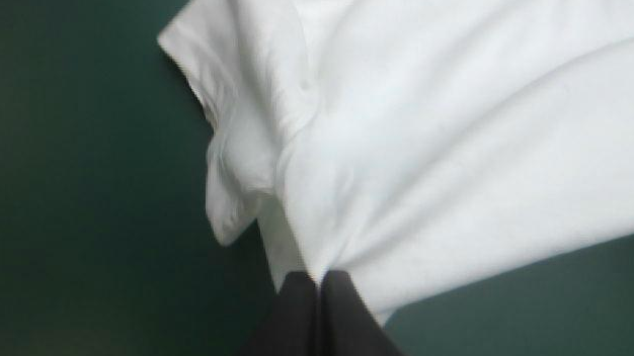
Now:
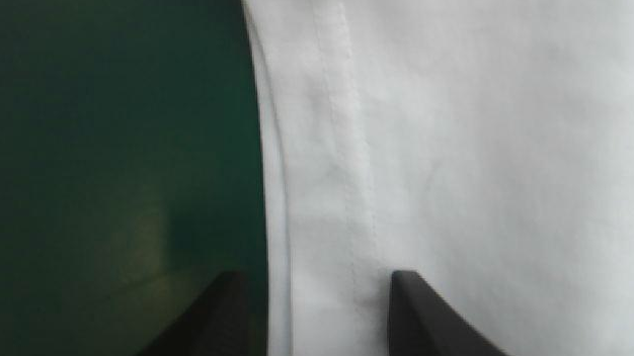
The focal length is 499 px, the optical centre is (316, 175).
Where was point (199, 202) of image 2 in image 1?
[167, 283]
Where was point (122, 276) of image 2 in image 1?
[127, 321]
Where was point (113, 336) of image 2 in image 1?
[121, 351]
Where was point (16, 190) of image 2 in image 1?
[80, 281]
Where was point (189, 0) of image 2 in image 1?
[169, 197]
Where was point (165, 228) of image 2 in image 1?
[151, 296]
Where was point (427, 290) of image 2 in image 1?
on the gripper
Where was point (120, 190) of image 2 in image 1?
[130, 279]
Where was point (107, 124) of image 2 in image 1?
[128, 249]
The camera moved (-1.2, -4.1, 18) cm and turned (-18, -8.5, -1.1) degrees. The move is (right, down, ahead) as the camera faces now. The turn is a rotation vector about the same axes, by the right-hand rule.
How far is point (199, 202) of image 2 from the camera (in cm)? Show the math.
Same point in image 1: (167, 283)
Lens distortion: small
Without the rotation = (167, 283) rotated by (18, 8.5, 1.1) degrees = (247, 121)
Shift in y = 121 - 202 = -81 px
Pixels from centre = 121 - 175 = -54 px
Depth = (focal length * move down - pixels from centre * move ahead) / shift = (499 * (-4.1) - (-54) * 18) / (-81) = (-2045.9 - (-972)) / (-81) = -1073.9 / (-81) = 13.3 cm
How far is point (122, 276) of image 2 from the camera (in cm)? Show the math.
Same point in image 1: (127, 321)
Lens distortion: small
Without the rotation = (127, 321) rotated by (18, 8.5, 1.1) degrees = (213, 155)
Shift in y = 155 - 276 = -121 px
Pixels from centre = 155 - 175 = -20 px
Depth = (focal length * move down - pixels from centre * move ahead) / shift = (499 * (-4.1) - (-20) * 18) / (-121) = (-2045.9 - (-360)) / (-121) = -1685.9 / (-121) = 13.9 cm
